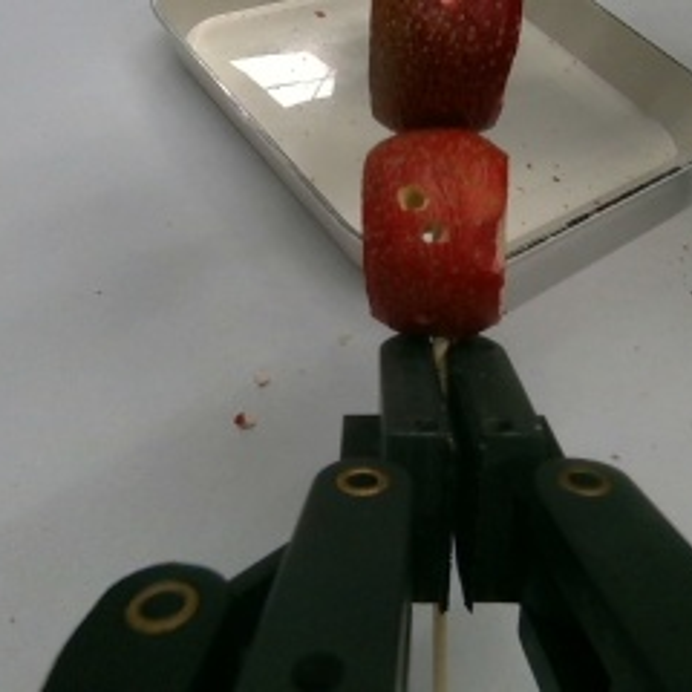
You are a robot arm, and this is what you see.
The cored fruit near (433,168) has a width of 0.8 inches.
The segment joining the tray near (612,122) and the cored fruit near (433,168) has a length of 6.4 inches.
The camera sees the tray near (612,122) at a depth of 8.6 inches.
